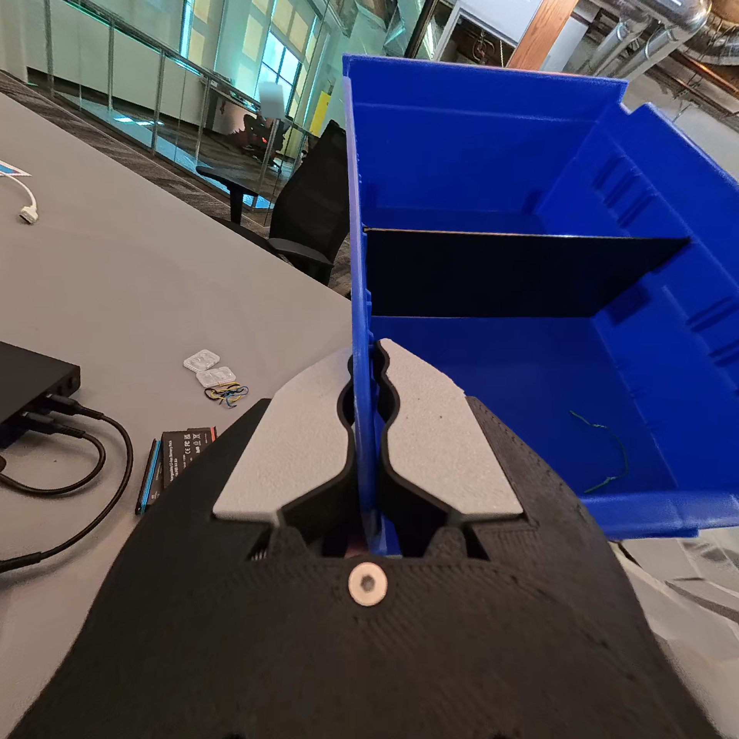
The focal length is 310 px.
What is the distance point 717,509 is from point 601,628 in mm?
139

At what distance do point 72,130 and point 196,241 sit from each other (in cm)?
350.3

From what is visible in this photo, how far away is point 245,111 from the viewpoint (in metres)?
4.79

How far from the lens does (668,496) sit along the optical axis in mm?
136

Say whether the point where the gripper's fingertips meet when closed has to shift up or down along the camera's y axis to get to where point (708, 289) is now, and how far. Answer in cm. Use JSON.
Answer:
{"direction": "up", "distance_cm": 3.5}

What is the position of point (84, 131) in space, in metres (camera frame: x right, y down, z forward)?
(-2.539, -2.114, 2.758)

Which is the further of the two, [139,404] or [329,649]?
[139,404]

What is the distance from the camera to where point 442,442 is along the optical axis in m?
0.08

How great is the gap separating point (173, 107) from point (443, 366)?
19.142 feet

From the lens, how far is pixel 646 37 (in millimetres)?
2363

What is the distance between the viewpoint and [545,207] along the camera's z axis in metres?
0.29

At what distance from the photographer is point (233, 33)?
4.62 metres

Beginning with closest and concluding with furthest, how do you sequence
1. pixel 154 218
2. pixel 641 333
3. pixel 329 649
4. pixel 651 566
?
pixel 329 649
pixel 641 333
pixel 651 566
pixel 154 218

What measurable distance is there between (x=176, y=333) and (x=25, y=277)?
0.490ft

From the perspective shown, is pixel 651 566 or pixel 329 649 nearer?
pixel 329 649

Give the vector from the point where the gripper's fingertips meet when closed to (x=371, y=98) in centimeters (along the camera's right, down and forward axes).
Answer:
(0.1, -18.6, 8.3)

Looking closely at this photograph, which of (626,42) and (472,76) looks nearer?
(472,76)

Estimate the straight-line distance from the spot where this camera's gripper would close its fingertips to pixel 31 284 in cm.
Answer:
40.3

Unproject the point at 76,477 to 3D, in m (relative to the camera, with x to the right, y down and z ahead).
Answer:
(-0.203, 0.075, 0.215)

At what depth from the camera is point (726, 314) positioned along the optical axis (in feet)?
0.55

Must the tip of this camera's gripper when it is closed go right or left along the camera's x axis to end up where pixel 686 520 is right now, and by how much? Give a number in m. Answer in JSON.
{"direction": "right", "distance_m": 0.129}

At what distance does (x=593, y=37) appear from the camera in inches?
114.77

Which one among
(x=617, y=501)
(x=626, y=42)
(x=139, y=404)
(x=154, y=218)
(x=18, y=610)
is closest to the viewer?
(x=617, y=501)

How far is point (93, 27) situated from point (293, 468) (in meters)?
5.50

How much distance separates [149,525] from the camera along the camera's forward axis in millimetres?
61

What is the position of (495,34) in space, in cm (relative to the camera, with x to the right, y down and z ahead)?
(118.5, -313.6, 290.5)

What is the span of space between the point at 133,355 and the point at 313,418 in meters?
0.32
